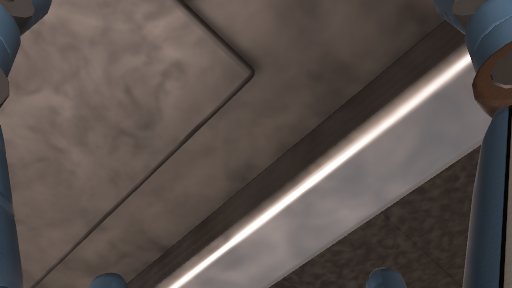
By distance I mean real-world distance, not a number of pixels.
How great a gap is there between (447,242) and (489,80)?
1.94 metres

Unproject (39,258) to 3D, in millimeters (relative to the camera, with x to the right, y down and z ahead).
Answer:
(-246, 130, 418)

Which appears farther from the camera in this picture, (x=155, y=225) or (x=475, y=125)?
(x=155, y=225)

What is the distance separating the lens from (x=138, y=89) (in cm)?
31.9

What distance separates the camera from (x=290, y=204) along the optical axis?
0.33 meters

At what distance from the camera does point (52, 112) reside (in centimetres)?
32.8

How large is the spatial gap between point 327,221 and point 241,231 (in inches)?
3.21

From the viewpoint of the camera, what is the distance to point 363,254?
1778 millimetres

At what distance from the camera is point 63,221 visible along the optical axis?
0.39m

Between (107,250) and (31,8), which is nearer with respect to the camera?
(31,8)

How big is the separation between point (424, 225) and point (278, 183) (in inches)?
62.38

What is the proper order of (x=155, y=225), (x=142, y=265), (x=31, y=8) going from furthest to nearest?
(x=142, y=265) > (x=155, y=225) > (x=31, y=8)

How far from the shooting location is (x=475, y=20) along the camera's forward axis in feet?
0.33

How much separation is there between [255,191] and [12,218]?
305mm

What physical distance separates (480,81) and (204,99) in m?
0.26

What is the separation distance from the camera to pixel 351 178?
1.044ft

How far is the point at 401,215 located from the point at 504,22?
1714 mm

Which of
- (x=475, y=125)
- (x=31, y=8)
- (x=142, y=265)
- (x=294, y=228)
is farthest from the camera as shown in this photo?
(x=142, y=265)

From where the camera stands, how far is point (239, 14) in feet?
1.00

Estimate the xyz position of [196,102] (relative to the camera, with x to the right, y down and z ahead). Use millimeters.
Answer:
(-53, -37, 327)

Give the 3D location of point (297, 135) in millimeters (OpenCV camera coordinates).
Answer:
(41, -8, 364)

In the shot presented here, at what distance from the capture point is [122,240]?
42.8 cm
